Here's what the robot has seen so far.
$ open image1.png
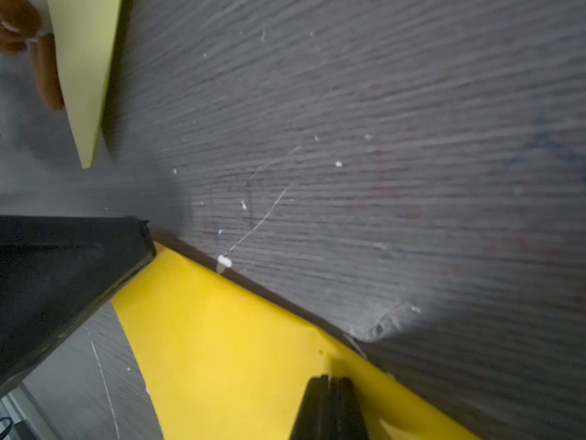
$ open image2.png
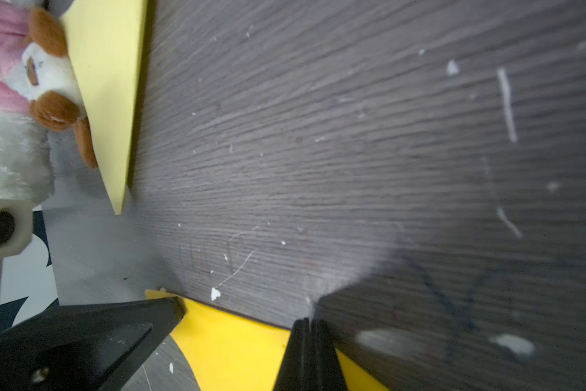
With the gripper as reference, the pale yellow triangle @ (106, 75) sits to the left.
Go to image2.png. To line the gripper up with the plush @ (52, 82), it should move 8 inches left and 3 inches up.
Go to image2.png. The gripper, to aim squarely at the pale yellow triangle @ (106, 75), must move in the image up.
